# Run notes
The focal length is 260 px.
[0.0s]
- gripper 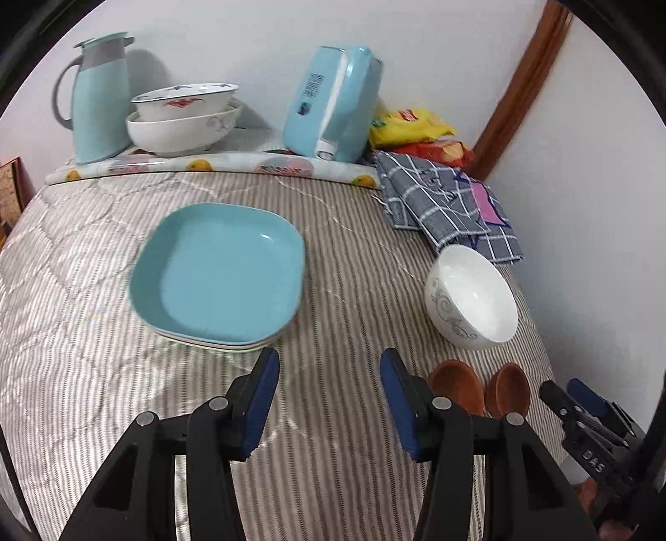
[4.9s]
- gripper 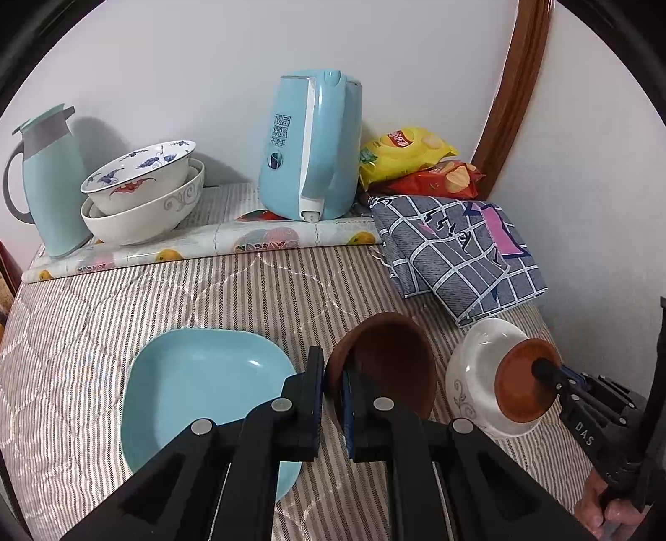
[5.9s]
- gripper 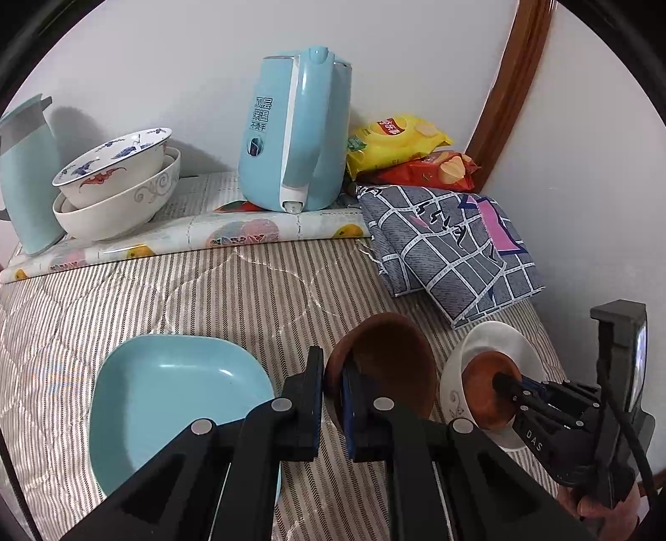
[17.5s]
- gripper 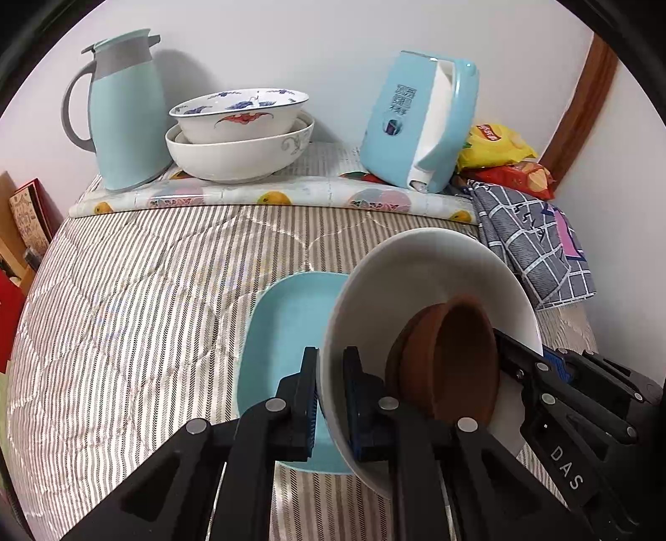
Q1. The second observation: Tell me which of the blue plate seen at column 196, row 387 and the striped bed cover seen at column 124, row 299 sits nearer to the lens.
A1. The blue plate.

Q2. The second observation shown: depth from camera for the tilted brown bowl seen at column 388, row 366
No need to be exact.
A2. 136 mm.

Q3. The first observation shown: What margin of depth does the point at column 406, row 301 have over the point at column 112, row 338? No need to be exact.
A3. 119 mm.

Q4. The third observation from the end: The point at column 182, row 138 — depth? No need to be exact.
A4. 333 mm.

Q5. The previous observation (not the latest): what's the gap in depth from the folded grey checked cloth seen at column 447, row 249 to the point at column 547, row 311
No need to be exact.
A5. 128 mm.

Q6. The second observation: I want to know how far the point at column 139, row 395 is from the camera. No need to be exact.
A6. 144 mm.

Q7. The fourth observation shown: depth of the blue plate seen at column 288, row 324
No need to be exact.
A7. 191 mm.

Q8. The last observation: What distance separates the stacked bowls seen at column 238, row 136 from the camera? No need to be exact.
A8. 230 mm.

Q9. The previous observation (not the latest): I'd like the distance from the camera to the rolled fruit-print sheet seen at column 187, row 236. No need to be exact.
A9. 242 mm.

